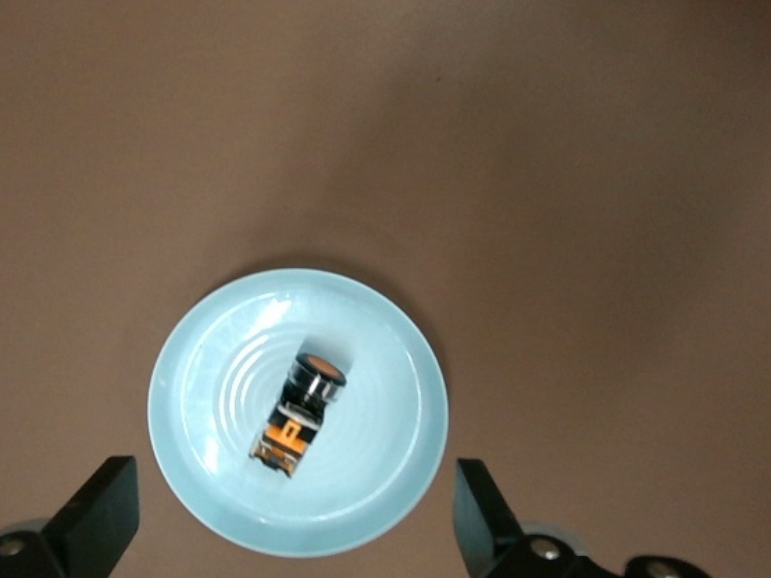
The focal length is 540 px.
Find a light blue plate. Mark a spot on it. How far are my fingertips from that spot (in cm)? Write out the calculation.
Where the fingertips would meet: pixel (297, 488), depth ≈ 16.4 cm
Light blue plate: pixel (368, 467), depth ≈ 35.1 cm
Ahead = object depth - fingertip depth = 35.1 - 16.4 = 18.7 cm
Right of the fingertips ≈ 3.5 cm
Down from the fingertips ≈ 5.7 cm
Total distance = √(ahead² + right² + down²) = √(18.7² + 3.5² + 5.7²) = 19.9 cm
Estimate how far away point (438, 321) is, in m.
0.342
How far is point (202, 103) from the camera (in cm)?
32.5
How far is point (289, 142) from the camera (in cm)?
32.8
